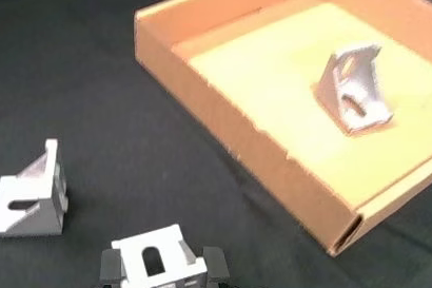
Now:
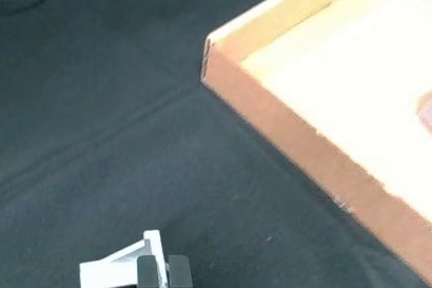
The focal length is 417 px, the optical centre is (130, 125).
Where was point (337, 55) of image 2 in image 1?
[257, 46]
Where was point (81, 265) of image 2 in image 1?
[2, 178]
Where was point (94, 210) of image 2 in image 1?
[21, 143]
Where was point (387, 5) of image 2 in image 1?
[310, 13]
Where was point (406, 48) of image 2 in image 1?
[319, 45]
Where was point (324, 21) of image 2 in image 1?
[252, 21]
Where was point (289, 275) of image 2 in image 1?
[175, 203]
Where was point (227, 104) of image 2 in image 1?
[153, 76]
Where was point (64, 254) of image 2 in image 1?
out of view
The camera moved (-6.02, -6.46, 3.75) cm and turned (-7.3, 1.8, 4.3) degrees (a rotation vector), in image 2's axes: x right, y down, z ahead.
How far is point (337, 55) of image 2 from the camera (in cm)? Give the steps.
Match in image 1: (257, 46)
Lens distortion: small
Corrected for the turn = (257, 46) rotated by (7.3, -1.8, -4.3) degrees = (238, -19)
Parallax in x = 238 - 337 = -99 px
Pixels from centre = 238 - 130 = 108 px
Depth = (focal length × move right - pixels from centre × move ahead) / parallax = (417 × (-6.02) - 108 × 3.75) / (-99) = (-2510.34 - 405) / (-99) = -2915.34 / (-99) = 29.4 cm
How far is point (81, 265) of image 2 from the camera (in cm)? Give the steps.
Match in image 1: (2, 178)
Lens distortion: small
Corrected for the turn = (2, 178) rotated by (7.3, -1.8, -4.3) degrees = (-9, 135)
Parallax in y = 135 - 265 = -130 px
Pixels from centre = 135 - 125 = 10 px
Depth = (focal length × move down - pixels from centre × move ahead) / parallax = (417 × (-6.46) - 10 × 3.75) / (-130) = (-2693.82 - 37.5) / (-130) = -2731.32 / (-130) = 21.0 cm
